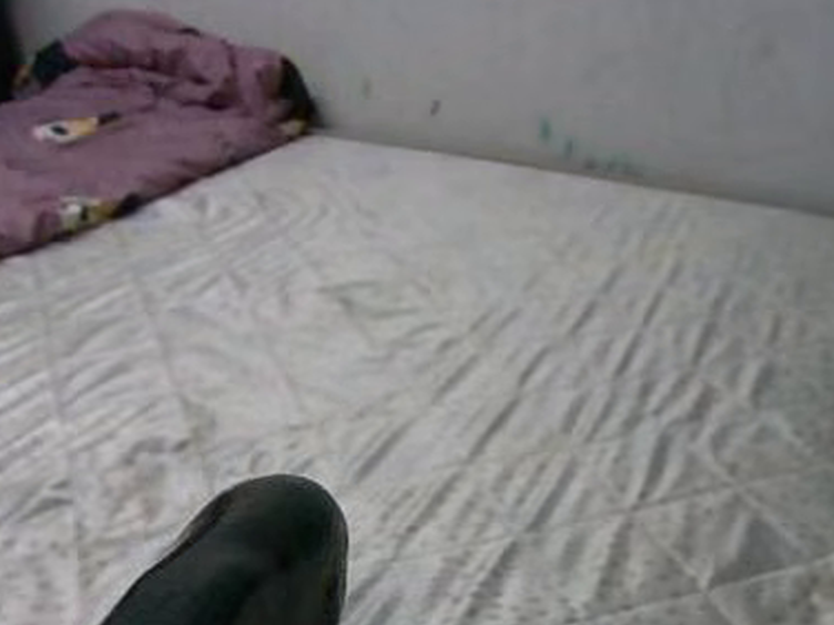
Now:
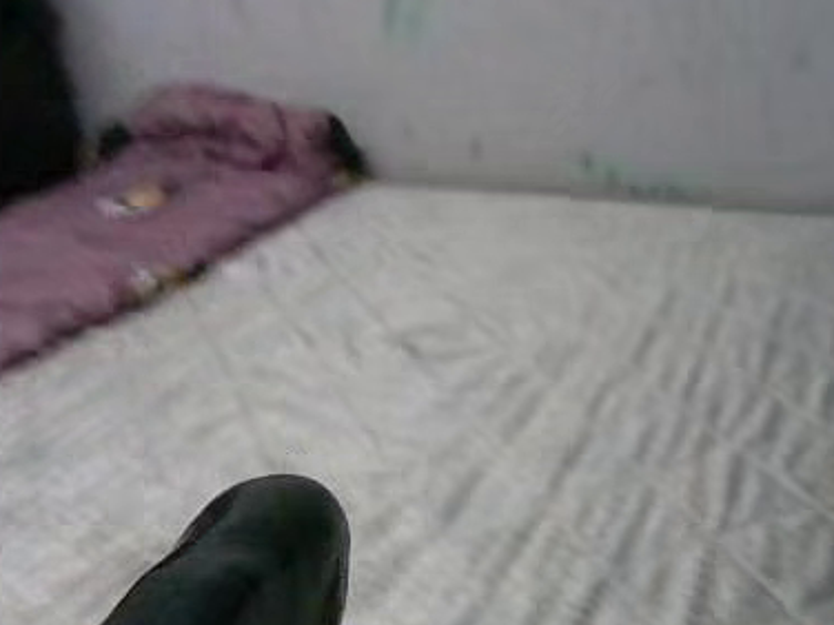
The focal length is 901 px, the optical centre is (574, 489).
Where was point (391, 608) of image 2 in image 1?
hidden
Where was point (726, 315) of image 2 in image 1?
[667, 296]
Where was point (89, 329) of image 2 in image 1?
[9, 257]
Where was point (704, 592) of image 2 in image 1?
[615, 564]
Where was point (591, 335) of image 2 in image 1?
[530, 304]
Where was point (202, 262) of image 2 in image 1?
[135, 197]
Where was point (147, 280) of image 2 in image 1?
[74, 211]
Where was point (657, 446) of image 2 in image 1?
[584, 418]
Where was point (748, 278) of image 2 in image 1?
[693, 261]
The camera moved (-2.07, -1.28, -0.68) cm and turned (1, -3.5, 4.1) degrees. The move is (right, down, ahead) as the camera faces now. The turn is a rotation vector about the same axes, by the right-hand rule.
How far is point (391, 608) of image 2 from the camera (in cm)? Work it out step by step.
Match in image 1: hidden, so can't triangulate
Depth ~ 64.8 cm
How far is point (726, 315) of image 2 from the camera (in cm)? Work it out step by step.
Match in image 1: (667, 296)
Lens distortion: small
Without the rotation = (667, 296) rotated by (-1, 3.5, -4.1) degrees = (709, 303)
Parallax in x = 709 - 726 = -17 px
Pixels from centre = 709 - 574 = 135 px
Depth = (focal length * move right - pixels from centre * move ahead) / parallax = (901 * (-2.07) - 135 * (-0.68)) / (-17) = (-1865.07 - (-91.8)) / (-17) = -1773.27 / (-17) = 104.3 cm
